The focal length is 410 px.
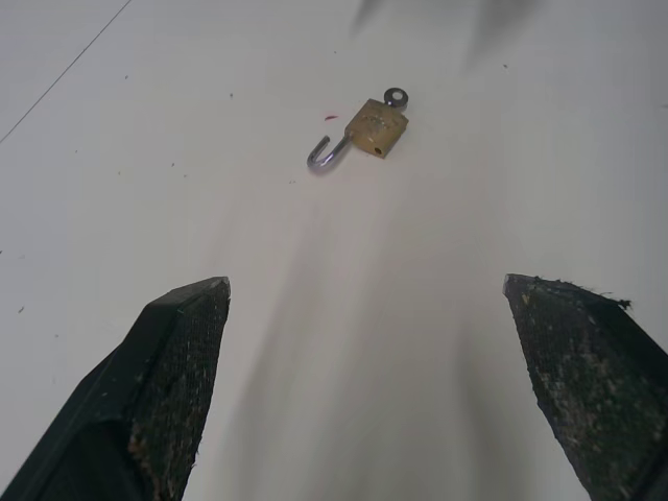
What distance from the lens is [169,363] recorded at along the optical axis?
67 millimetres

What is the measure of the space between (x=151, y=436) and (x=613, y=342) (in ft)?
0.241

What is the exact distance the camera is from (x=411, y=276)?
172 mm

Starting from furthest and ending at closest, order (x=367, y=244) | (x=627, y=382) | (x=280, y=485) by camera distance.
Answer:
(x=367, y=244) > (x=280, y=485) > (x=627, y=382)

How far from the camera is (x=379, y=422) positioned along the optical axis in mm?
148

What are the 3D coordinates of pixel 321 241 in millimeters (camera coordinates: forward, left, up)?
(189, 5, 6)

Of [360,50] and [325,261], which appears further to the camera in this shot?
[360,50]

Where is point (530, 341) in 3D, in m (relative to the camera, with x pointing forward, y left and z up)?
(0.091, -0.044, -0.019)

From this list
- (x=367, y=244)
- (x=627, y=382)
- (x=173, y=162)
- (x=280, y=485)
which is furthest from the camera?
(x=173, y=162)

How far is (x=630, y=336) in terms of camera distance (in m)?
0.067

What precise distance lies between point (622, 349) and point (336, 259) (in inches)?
5.01

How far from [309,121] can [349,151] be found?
33 millimetres

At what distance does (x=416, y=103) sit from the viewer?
215mm

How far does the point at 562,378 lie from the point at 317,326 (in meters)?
0.105

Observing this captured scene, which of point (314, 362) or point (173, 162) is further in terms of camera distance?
point (173, 162)

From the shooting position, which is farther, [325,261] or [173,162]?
[173,162]

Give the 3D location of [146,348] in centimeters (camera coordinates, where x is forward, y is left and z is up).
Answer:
(6.5, 3.0, -1.5)

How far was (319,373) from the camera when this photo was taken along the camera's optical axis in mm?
162

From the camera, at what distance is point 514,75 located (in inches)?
8.27

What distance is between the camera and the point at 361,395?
15.4cm

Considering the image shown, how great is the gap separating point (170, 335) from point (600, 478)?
0.076m

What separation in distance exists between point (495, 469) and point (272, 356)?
0.292 feet

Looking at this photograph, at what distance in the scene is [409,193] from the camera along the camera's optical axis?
7.51 inches
